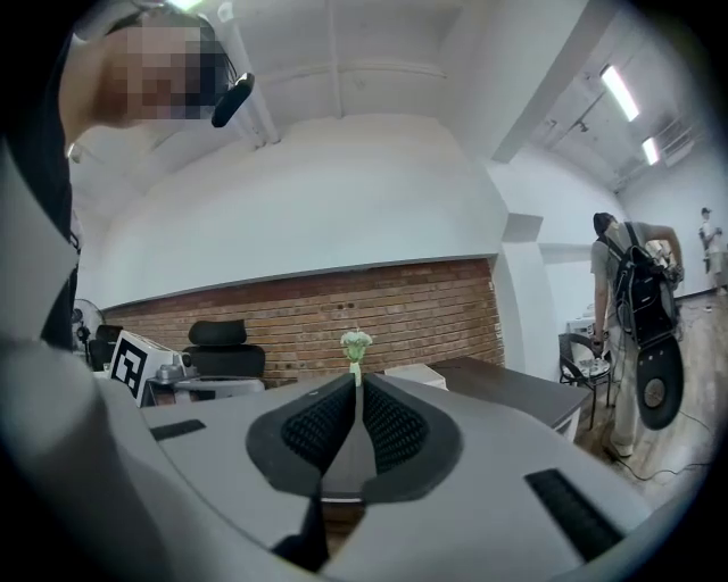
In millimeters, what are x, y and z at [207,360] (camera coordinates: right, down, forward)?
(-888, 414, 747)

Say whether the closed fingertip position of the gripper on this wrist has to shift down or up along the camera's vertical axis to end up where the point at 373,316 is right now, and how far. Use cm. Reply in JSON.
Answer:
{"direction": "down", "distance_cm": 12.7}

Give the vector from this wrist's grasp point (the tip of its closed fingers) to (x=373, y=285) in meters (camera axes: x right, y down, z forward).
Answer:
(0.083, -0.074, 1.036)

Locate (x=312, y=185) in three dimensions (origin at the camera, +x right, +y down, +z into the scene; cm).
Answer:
(-37.3, -77.1, 114.6)

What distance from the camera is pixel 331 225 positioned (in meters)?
1.075

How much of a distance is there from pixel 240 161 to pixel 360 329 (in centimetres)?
193.2

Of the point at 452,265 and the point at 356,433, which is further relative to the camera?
the point at 452,265

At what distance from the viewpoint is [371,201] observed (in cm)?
110.8

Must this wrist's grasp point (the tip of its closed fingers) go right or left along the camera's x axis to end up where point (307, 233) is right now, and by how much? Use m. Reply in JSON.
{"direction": "left", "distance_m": 0.349}

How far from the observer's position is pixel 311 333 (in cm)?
108.8

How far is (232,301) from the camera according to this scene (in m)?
1.133

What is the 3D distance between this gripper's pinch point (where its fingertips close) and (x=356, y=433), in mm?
528

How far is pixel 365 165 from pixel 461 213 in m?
0.814

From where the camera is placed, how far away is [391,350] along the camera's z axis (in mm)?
1059

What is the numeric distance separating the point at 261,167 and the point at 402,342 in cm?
184.9

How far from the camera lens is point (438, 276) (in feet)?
3.771

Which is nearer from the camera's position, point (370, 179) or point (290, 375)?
point (290, 375)

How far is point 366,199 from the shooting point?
43.79 inches

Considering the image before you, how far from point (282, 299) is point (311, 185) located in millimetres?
863

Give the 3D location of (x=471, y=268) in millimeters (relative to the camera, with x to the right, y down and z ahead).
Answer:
(819, -151, 1160)

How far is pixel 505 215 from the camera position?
0.892 meters

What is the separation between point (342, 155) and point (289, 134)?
2.396 ft

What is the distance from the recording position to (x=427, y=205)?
3.616 feet

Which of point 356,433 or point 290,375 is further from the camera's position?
point 290,375

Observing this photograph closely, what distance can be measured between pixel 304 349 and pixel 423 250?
3.289ft
